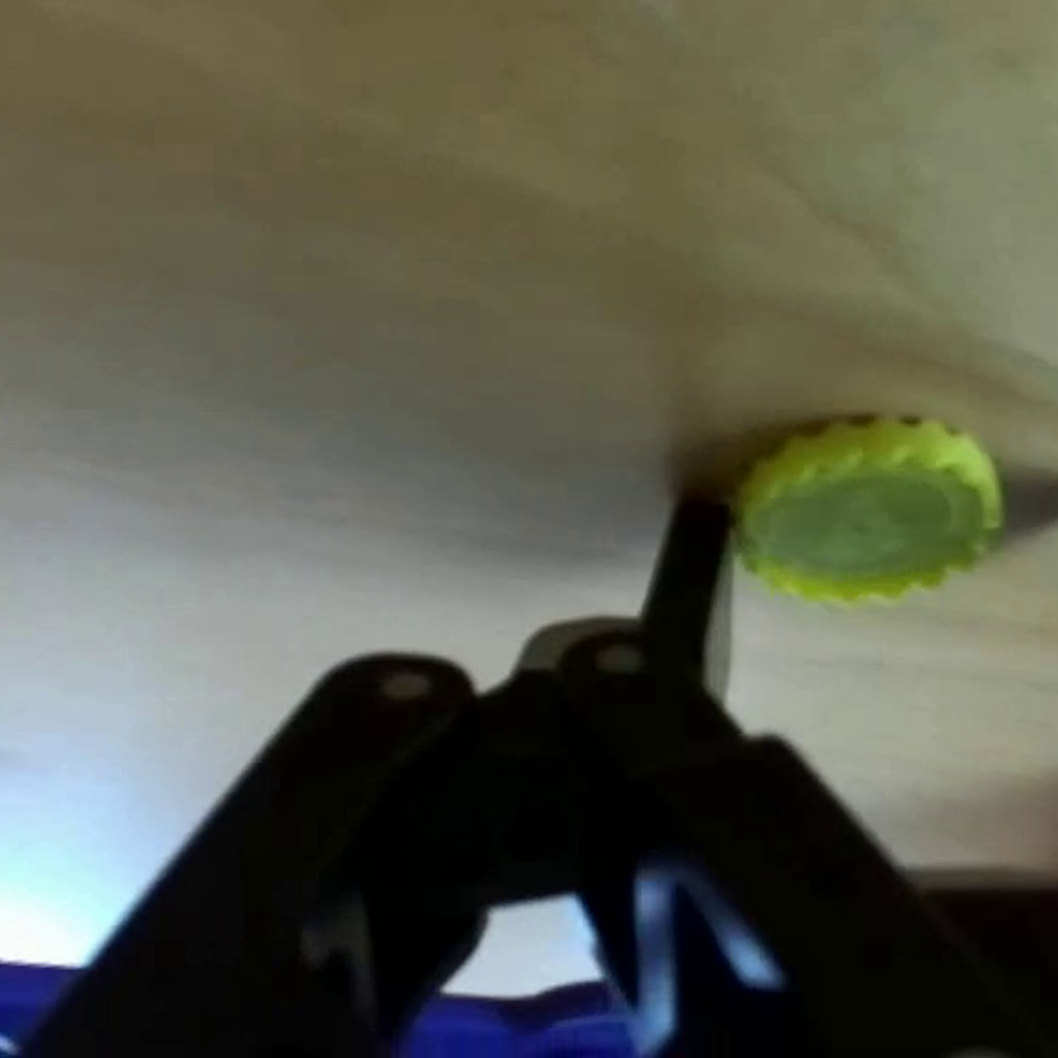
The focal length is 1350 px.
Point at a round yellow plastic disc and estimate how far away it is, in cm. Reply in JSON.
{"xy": [872, 498], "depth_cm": 15.4}
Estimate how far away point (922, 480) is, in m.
0.15
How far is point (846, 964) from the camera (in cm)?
7.8
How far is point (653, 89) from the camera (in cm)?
11.6
